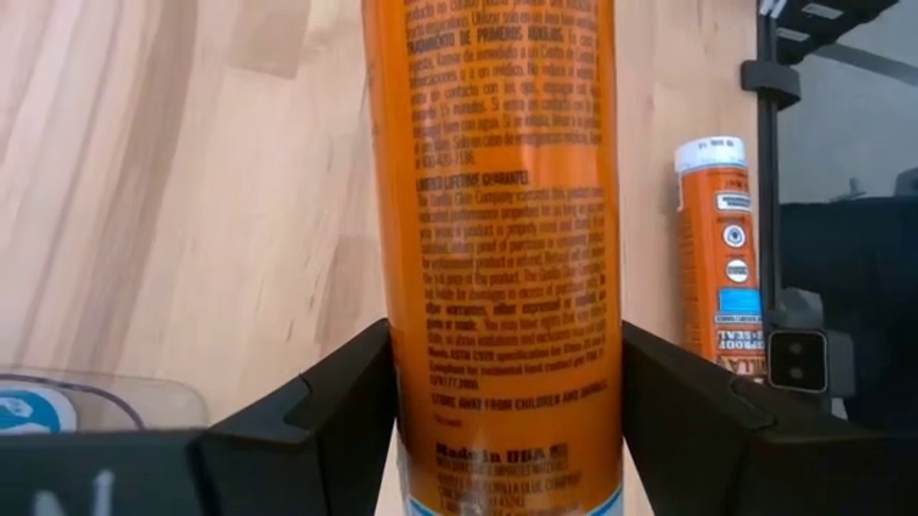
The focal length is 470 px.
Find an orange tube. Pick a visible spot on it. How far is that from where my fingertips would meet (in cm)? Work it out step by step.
Where the fingertips would meet: at (506, 343), depth ≈ 11.0 cm
Orange tube: at (492, 69), depth ≈ 7.2 cm
Ahead = object depth − fingertip depth = 7.2 − 11.0 = -3.8 cm
Right of the fingertips ≈ -0.5 cm
Down from the fingertips ≈ -4.9 cm
Straight-line distance = √(ahead² + right² + down²) = √((-3.8)² + (-0.5)² + (-4.9)²) = 6.2 cm
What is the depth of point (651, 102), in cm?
38.7
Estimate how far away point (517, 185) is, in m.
0.074
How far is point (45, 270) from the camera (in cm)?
27.2
